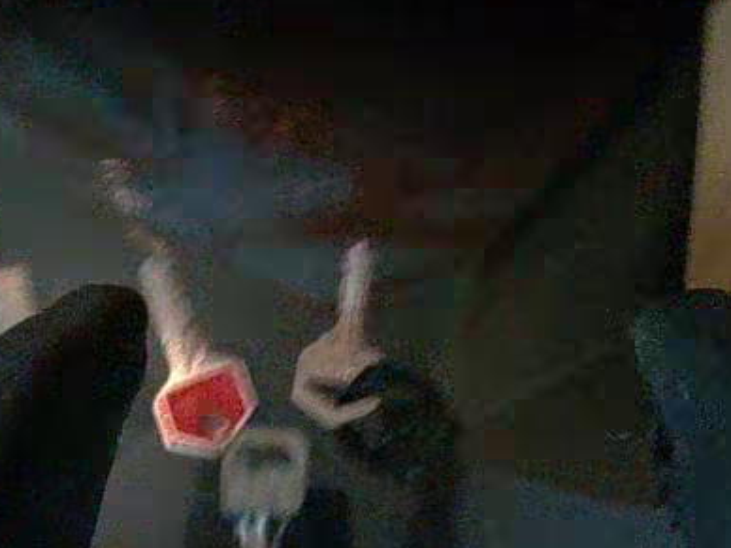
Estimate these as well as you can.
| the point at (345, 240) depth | 214 millimetres |
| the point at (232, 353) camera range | 200 millimetres |
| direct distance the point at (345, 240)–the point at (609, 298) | 76 millimetres |
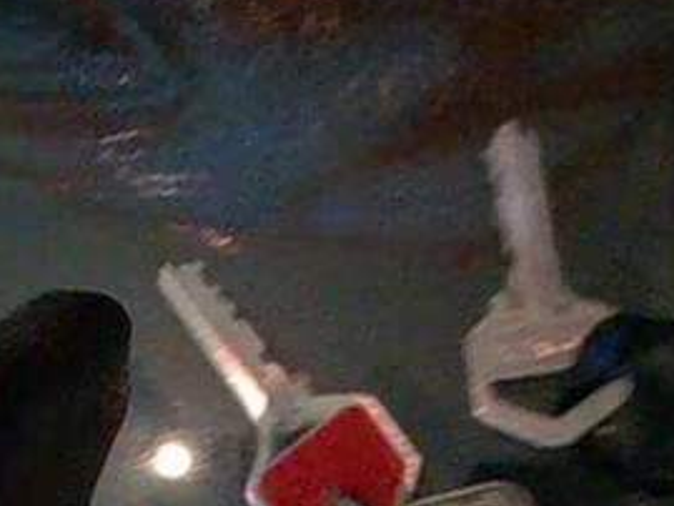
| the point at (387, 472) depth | 141 millimetres |
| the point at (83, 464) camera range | 89 millimetres |
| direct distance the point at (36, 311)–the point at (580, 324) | 92 millimetres |
